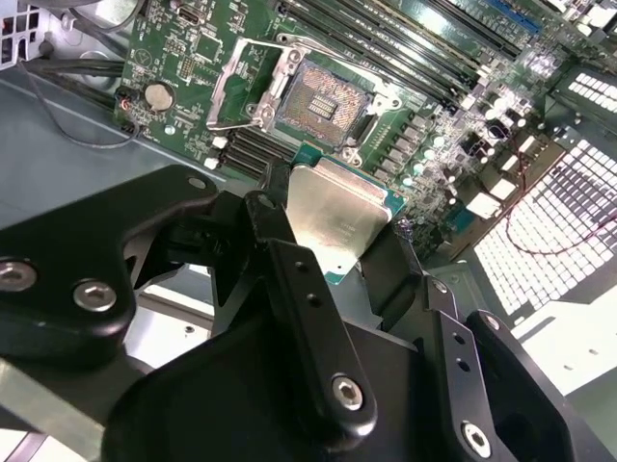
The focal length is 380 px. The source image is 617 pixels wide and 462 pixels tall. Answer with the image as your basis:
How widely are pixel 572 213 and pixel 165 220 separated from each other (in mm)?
259

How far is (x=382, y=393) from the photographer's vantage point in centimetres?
7.6

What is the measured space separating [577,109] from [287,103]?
0.667 ft

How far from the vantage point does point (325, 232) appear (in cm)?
15.0

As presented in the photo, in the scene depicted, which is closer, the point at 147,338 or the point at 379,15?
the point at 379,15

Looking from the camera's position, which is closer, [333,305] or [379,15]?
[333,305]

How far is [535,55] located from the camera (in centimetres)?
26.6

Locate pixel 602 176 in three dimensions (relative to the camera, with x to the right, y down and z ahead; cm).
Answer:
(18.5, -3.3, 23.6)

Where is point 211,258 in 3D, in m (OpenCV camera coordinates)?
(-0.027, 0.008, 0.108)

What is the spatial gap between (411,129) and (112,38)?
0.773 ft

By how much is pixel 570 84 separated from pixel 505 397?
0.851 feet

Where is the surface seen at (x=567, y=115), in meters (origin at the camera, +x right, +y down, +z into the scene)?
(0.191, -0.083, 0.277)

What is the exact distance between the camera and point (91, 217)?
0.077 metres

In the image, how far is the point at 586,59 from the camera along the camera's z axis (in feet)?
0.788

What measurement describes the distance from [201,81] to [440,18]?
17.3 cm

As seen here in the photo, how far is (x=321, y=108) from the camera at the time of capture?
0.290 metres

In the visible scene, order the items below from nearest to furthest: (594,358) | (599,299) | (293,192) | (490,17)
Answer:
(293,192), (599,299), (490,17), (594,358)

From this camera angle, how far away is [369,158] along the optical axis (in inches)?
12.42

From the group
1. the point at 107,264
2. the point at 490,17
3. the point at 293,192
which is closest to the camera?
the point at 107,264

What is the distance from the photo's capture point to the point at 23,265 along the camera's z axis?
0.061 m

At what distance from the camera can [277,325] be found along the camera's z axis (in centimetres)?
7.8

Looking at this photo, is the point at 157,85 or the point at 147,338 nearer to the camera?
the point at 157,85

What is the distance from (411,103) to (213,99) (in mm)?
148
